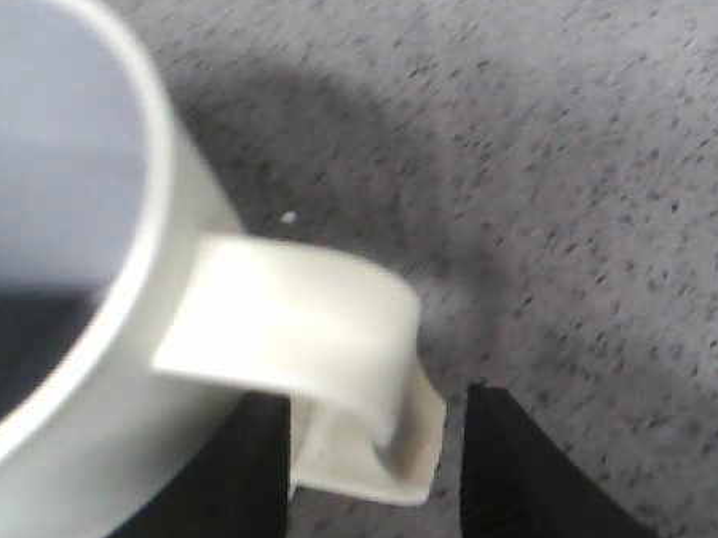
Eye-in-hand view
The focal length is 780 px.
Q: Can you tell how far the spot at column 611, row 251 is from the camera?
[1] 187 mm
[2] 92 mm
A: 1
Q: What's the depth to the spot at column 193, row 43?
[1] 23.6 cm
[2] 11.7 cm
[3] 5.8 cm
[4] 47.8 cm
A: 1
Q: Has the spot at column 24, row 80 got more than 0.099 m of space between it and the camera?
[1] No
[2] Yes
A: 2
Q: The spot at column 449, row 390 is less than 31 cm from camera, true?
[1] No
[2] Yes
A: 2
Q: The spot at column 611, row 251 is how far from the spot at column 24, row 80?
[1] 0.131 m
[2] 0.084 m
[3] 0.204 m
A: 1
